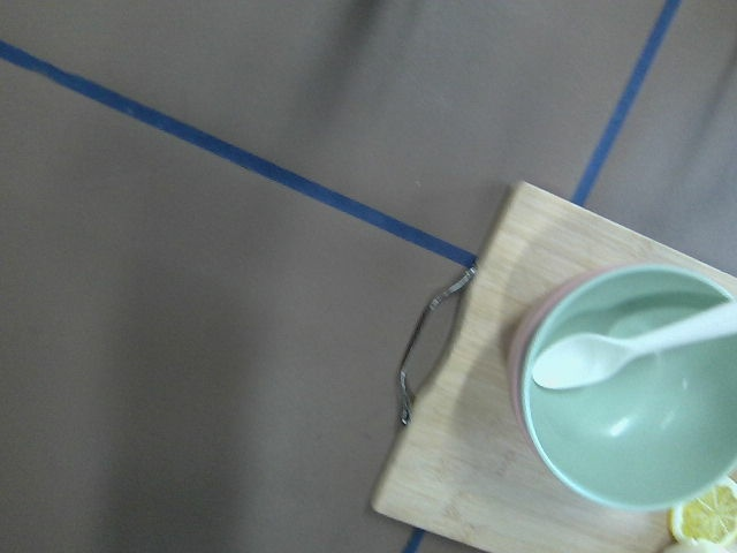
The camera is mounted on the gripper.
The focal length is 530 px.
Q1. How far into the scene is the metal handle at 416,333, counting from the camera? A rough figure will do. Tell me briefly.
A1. It's about 35 centimeters away.

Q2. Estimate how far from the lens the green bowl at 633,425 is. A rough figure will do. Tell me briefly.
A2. Somewhere near 33 centimeters.

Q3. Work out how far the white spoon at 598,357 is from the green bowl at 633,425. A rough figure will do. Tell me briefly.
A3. I'd say 5 centimeters.

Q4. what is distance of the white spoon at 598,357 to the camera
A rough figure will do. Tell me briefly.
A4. Maybe 32 centimeters.

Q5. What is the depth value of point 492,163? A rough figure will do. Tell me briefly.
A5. It's roughly 35 centimeters from the lens.

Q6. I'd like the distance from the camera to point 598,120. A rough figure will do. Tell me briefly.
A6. The depth is 35 centimeters.

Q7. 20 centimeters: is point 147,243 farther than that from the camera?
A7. yes

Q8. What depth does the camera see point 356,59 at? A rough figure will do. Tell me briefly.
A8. Maybe 34 centimeters.

